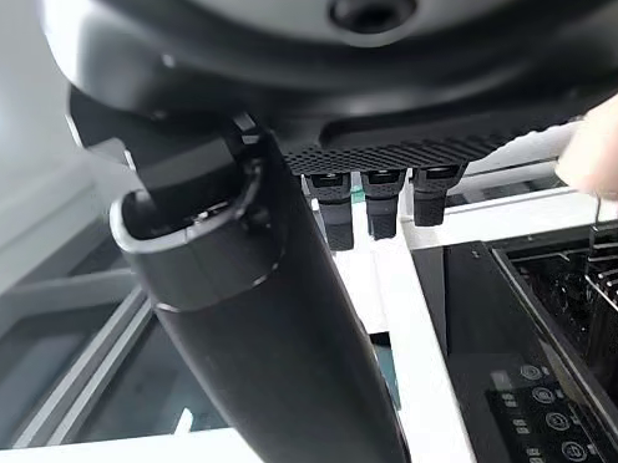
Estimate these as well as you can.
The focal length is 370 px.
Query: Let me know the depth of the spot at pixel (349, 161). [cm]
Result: About 8.9 cm
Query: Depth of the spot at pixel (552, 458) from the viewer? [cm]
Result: About 23.9 cm
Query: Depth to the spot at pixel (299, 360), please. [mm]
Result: About 69 mm
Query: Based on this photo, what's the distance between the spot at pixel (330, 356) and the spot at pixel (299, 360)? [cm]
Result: About 0.6 cm
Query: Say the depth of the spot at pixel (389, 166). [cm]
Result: About 9.3 cm
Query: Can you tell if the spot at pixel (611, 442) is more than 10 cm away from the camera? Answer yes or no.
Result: Yes
